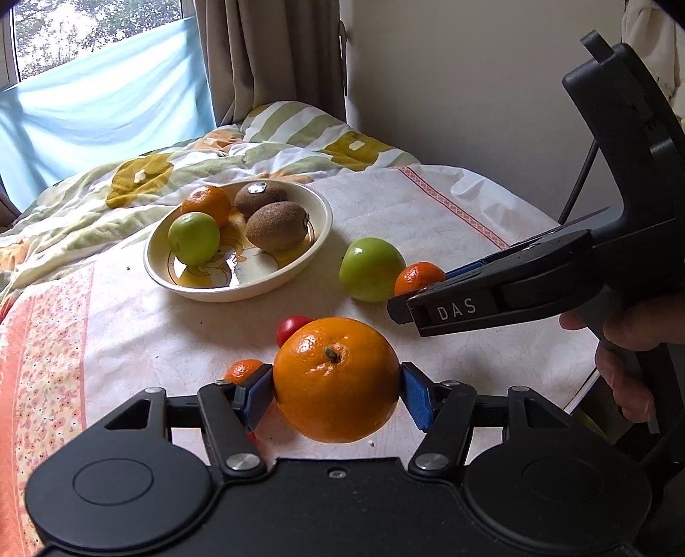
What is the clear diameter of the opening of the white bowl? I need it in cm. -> 18.4
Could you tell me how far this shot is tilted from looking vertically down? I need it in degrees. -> 46
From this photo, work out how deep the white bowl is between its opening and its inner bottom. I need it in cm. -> 3.1
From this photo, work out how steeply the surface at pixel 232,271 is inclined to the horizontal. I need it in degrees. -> 1
